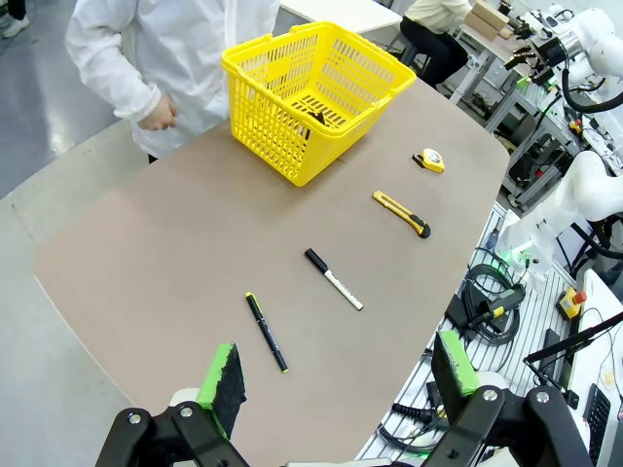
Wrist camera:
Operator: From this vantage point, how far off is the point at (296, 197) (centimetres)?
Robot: 66.4 cm
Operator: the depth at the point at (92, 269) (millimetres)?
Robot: 479 mm
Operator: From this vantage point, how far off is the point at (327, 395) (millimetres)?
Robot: 505 mm
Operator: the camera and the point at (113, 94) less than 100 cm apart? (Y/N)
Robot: Y
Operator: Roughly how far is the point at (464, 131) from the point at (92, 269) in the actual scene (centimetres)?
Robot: 104.1 cm
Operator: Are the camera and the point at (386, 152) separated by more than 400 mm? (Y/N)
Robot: Y
